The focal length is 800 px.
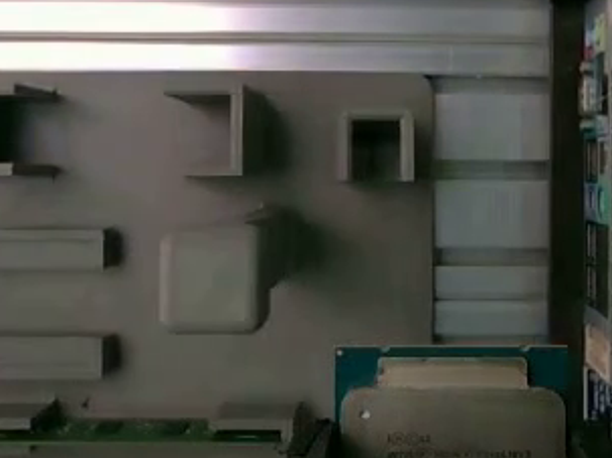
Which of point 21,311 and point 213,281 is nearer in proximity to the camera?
point 213,281

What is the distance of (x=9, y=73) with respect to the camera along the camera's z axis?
38.0 cm

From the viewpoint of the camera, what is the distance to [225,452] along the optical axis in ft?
1.236

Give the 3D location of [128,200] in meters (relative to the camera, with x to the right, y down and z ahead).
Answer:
(-0.079, -0.014, 0.375)

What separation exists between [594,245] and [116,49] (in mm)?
233

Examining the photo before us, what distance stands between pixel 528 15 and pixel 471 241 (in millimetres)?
108

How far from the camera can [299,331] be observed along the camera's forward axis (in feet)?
1.216

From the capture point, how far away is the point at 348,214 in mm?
365

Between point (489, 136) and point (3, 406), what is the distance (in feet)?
0.815

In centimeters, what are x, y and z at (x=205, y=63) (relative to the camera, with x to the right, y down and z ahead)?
(-4.6, -7.7, 37.3)

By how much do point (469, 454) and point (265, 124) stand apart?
0.775 ft

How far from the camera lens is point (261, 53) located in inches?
14.56

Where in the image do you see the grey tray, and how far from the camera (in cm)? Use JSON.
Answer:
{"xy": [196, 247], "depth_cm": 23.0}

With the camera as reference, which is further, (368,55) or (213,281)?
(368,55)

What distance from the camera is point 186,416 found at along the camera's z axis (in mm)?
379

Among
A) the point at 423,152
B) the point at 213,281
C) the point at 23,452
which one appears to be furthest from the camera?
the point at 23,452

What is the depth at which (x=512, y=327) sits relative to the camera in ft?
1.201

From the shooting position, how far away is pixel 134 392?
1.249 ft
